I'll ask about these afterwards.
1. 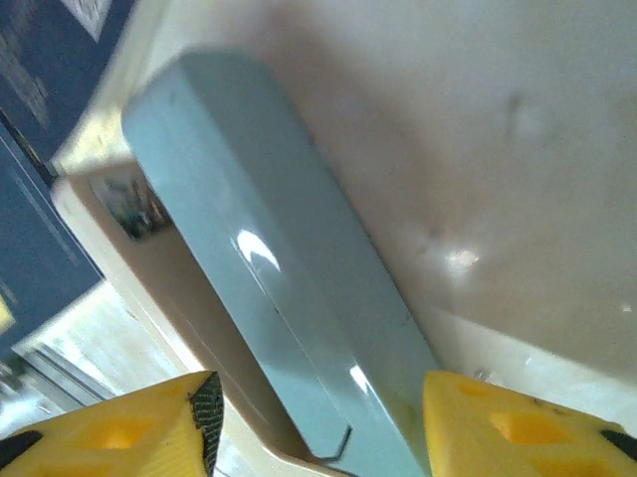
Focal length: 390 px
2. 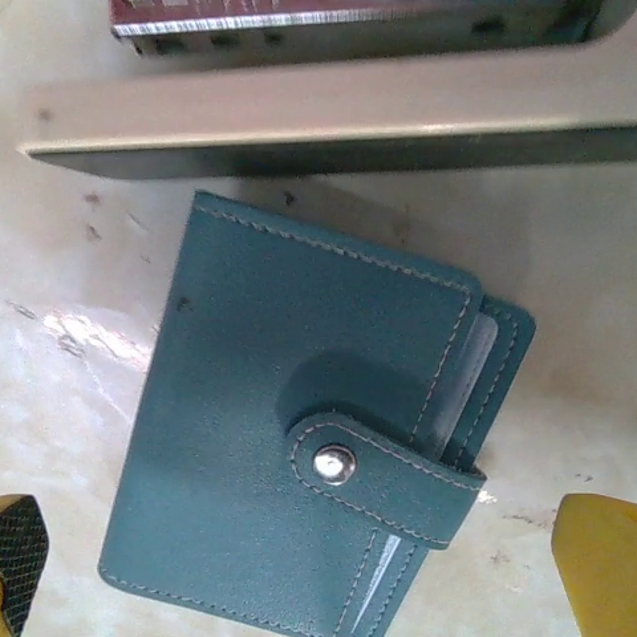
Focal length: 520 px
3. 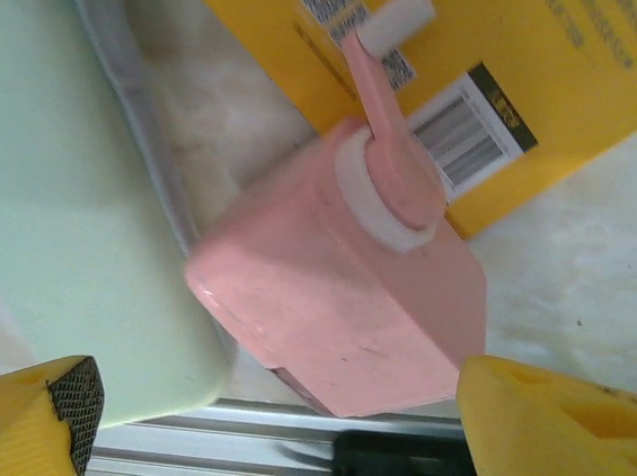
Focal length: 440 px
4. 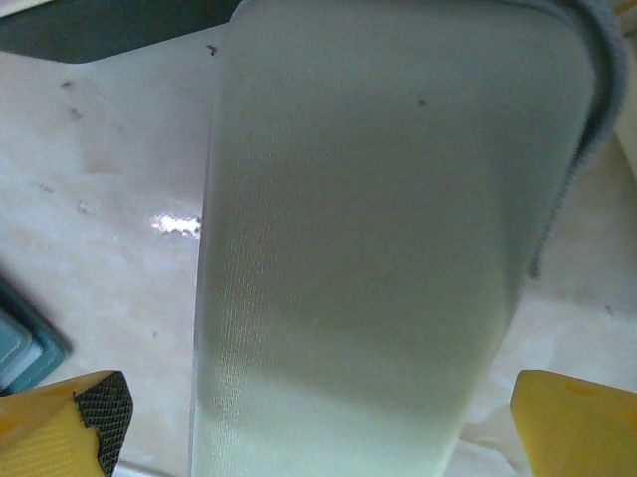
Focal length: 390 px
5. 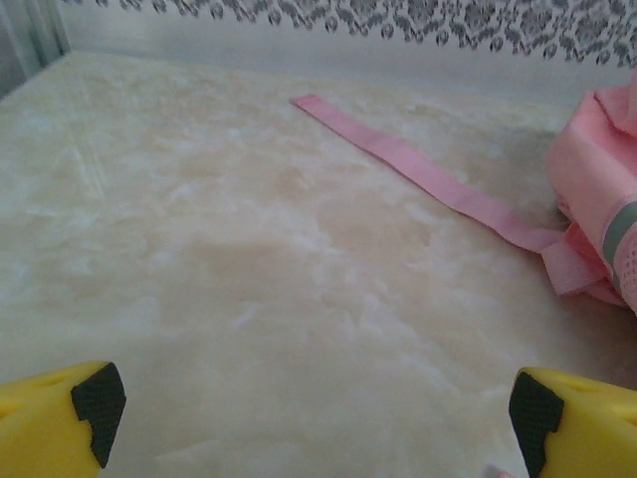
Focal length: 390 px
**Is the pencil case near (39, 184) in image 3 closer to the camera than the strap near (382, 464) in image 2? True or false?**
false

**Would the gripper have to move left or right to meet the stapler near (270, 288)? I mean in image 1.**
left

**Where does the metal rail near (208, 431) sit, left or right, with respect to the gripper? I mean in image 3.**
left

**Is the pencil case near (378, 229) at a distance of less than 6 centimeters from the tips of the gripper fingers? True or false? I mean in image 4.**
true

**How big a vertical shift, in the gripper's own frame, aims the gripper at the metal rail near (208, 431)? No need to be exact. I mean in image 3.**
down 13 centimeters

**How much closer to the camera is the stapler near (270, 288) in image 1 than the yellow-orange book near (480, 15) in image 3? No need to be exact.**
4 centimeters

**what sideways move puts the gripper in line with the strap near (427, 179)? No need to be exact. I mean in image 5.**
right 8 centimeters

